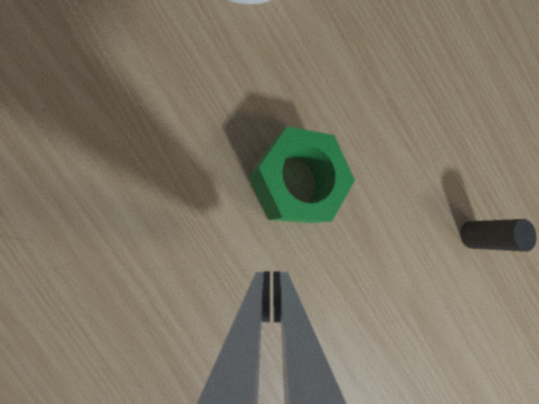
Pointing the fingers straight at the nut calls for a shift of 2 cm to the right and 3 cm up.
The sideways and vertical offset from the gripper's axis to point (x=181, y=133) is 4 cm to the left and 5 cm up.
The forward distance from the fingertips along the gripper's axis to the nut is 4 cm.
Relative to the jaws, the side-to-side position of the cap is 12 cm to the right.
